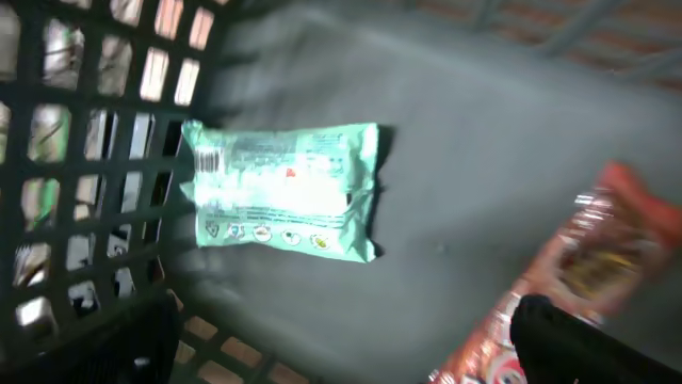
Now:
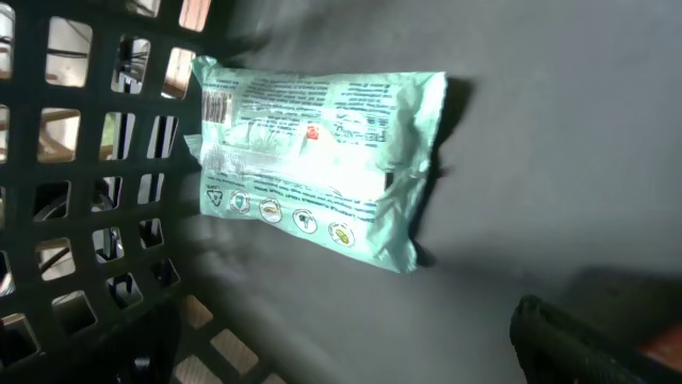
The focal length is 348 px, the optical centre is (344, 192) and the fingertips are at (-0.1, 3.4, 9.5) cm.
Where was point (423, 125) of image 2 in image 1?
[366, 159]
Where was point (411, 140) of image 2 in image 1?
[359, 169]
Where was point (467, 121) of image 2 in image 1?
[393, 153]
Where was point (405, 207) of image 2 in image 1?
[361, 215]
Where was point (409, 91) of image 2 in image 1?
[354, 137]
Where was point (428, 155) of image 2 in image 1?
[372, 178]
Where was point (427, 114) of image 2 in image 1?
[368, 151]
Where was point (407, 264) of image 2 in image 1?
[368, 255]
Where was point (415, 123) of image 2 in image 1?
[360, 158]
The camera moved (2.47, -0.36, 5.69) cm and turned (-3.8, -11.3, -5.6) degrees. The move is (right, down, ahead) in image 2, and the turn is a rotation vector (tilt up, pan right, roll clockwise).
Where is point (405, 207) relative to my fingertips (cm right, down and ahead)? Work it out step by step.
In image 1: (361, 215)
Lens distortion: small
Corrected for the turn = (361, 215) rotated by (3.8, 11.3, 5.6) degrees = (430, 197)
Parallax in x = 430 - 405 = 25 px
Pixels from centre = 430 - 344 = 86 px
Depth = (focal length × move right - pixels from centre × move ahead) / parallax = (348 × 2.47 - 86 × 5.69) / 25 = (859.56 - 489.34) / 25 = 370.22 / 25 = 14.8 cm
Right of the camera = (x - centre x) × depth / focal length = (405 - 344) × 14.8 / 348 = 2.6 cm
Down from the camera = (y - centre y) × depth / focal length = (207 - 192) × 14.8 / 348 = 0.6 cm
Offset = (right, down, depth) - fingertips = (2.6, 0.6, 14.8) - (-0.1, 3.4, 9.5) = (2.7, -2.8, 5.3) cm
Would the fingertips close on that exact spot? no
